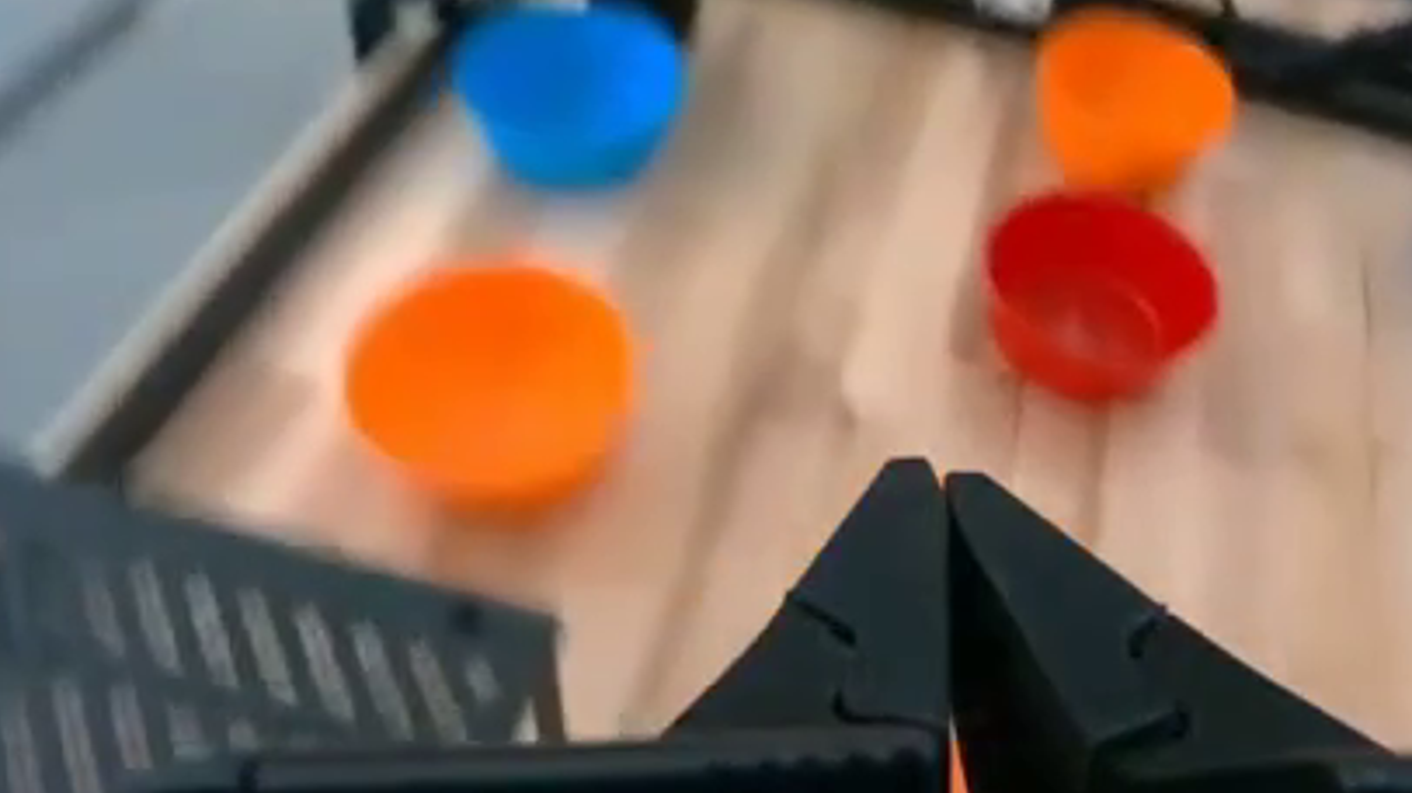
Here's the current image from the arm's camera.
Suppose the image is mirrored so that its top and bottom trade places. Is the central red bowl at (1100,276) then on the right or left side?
right

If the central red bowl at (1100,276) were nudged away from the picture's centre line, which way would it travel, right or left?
right

